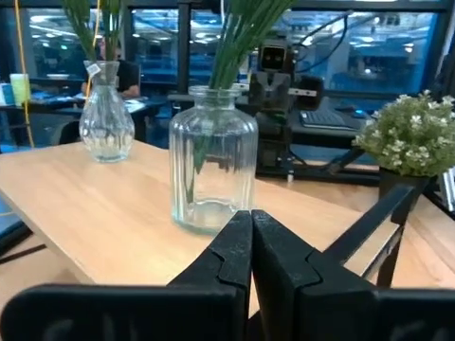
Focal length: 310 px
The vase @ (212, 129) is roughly 0.061 meters across.
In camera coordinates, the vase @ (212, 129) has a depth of 0.201 meters.
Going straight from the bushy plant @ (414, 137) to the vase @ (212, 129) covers 0.488 meters.
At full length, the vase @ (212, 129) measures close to 0.098 meters.
